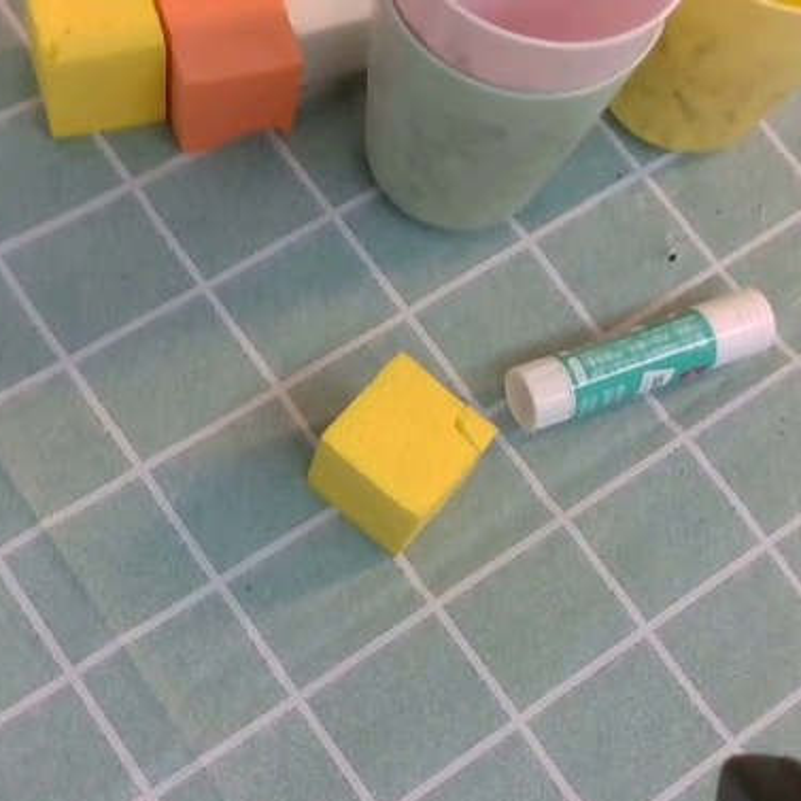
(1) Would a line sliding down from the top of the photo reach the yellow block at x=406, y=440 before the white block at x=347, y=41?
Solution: No.
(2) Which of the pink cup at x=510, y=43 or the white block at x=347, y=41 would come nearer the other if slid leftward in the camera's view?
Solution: The pink cup.
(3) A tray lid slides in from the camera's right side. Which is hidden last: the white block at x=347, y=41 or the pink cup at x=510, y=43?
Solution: The white block.
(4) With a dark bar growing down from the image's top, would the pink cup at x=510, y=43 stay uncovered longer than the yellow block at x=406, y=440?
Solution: No.
